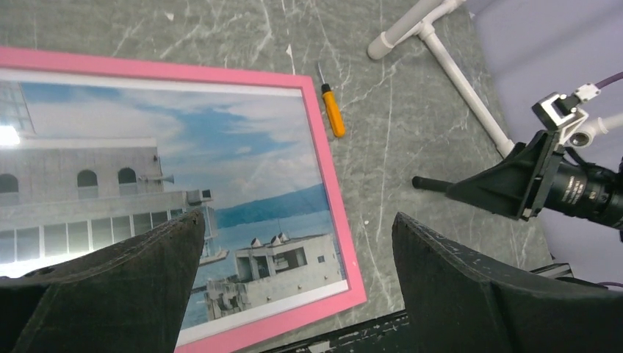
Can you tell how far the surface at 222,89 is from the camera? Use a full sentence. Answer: From the viewpoint of this photo, the surface at 222,89 is 42.3 centimeters away.
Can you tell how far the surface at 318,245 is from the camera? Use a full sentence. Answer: From the viewpoint of this photo, the surface at 318,245 is 41.8 centimeters away.
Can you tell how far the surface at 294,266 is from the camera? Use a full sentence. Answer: From the viewpoint of this photo, the surface at 294,266 is 39.3 centimeters away.
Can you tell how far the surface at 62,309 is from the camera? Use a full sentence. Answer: From the viewpoint of this photo, the surface at 62,309 is 6.3 centimeters away.
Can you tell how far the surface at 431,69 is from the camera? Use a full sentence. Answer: From the viewpoint of this photo, the surface at 431,69 is 69.9 centimeters away.
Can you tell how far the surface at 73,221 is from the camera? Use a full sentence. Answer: From the viewpoint of this photo, the surface at 73,221 is 30.4 centimeters away.
